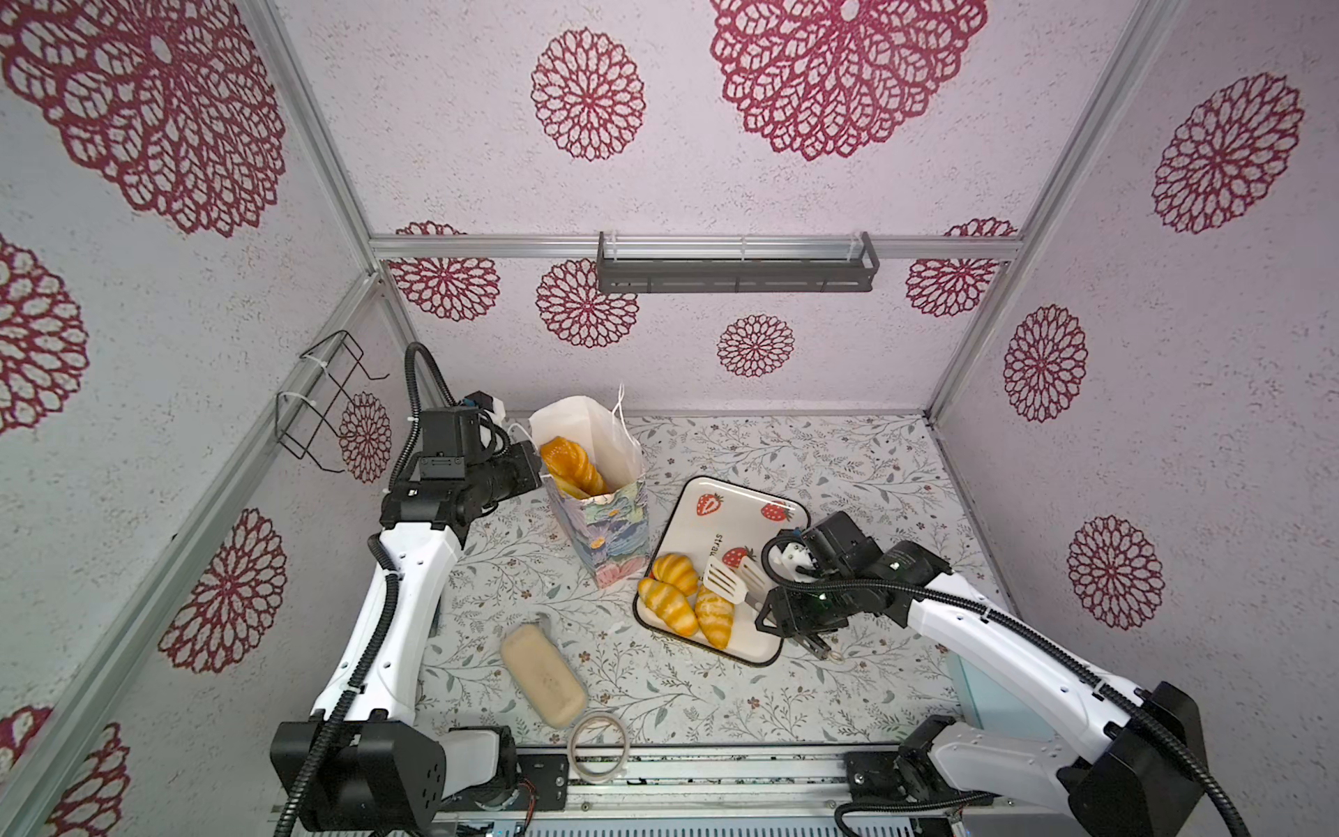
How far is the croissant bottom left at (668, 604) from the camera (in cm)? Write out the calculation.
True size ≈ 13.0 cm
Edges: (642, 577), (695, 631)
Apparent size = √((695 − 642)² + (631 − 577)²) = 76 px
Focal length ≈ 520 px
Distance from the camera = focal length × true size / apparent size = 520 × 13.0 / 76 = 88.9 cm
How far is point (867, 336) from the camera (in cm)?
113.0
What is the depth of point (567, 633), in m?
0.909
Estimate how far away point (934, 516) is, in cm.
106.0
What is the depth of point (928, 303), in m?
1.068
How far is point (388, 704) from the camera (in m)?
0.405
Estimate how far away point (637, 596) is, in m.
0.928
